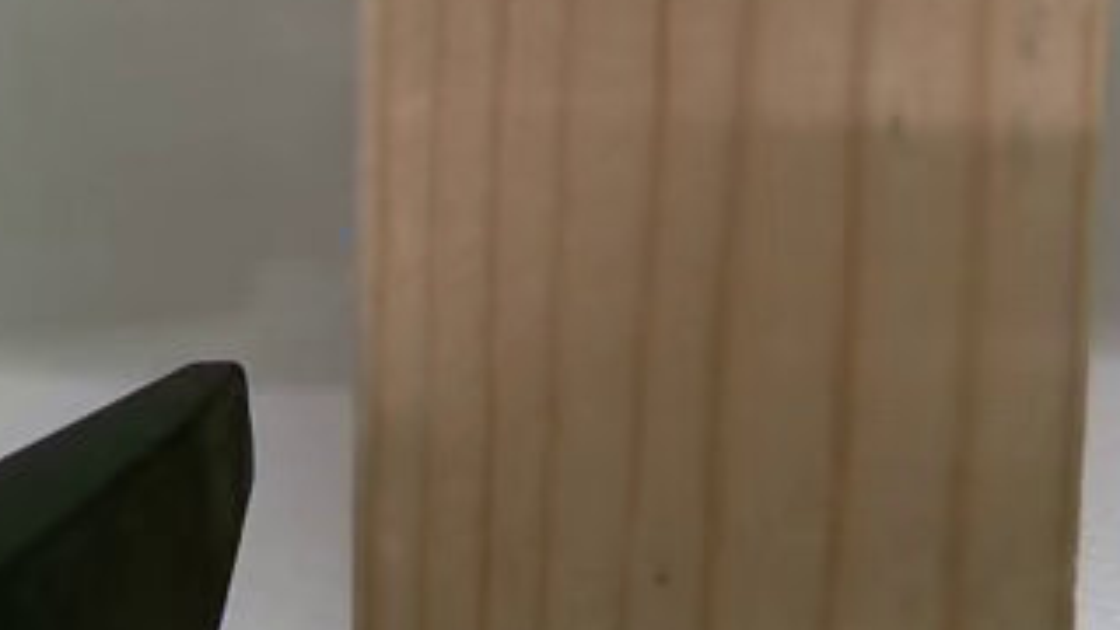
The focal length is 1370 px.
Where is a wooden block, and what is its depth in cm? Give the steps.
Position in the image: (729, 40)
Edges: (364, 380), (1081, 395)
Apparent span = √((1081 − 364)² + (395 − 380)²) = 717 px
Real span ≈ 3.5 cm
Distance = focal length × real span ÷ apparent span = 1370 × 3.5 ÷ 717 = 6.7 cm
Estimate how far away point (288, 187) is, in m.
0.125
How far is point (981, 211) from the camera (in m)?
0.066
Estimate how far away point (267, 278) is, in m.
0.126
